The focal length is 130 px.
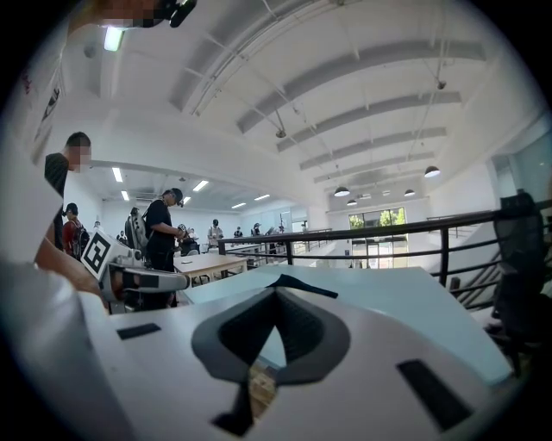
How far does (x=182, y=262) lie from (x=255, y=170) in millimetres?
2810

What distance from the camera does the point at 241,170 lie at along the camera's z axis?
3.015 m

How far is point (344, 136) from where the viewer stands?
348.5cm

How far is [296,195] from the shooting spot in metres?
4.955

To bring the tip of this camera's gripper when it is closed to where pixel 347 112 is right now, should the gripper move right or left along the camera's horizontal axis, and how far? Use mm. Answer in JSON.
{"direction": "right", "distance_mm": 1869}

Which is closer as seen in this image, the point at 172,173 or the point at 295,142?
the point at 172,173

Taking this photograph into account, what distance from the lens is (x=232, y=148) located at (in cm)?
281.2

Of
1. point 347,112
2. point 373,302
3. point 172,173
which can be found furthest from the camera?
point 347,112

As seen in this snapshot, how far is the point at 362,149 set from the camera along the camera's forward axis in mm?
3771

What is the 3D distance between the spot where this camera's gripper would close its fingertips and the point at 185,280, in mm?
162

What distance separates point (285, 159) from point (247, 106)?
2604mm

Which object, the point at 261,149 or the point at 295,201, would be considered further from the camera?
the point at 295,201

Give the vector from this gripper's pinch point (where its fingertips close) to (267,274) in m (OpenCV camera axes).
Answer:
(-0.057, 0.331, 0.831)

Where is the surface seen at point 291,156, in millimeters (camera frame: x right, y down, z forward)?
(561, -2548, 4631)

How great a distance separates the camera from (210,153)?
7.733ft

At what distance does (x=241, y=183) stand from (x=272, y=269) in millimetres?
2451

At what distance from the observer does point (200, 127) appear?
7.030ft

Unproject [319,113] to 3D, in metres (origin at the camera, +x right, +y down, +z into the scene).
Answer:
(1.106, -2.821, 2.670)

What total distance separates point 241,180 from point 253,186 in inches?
14.20

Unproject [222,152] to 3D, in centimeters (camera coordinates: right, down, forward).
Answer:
(-120.0, -160.3, 260.5)

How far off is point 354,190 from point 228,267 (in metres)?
7.369

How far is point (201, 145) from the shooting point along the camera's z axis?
7.218ft

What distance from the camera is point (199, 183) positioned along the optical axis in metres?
3.985

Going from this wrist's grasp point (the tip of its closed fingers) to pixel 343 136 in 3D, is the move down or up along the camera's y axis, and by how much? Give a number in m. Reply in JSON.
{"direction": "up", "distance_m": 2.866}

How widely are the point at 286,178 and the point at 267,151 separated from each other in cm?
123.3

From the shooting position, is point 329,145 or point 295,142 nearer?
point 295,142

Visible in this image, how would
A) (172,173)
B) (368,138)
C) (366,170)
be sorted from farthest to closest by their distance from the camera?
(366,170) → (368,138) → (172,173)
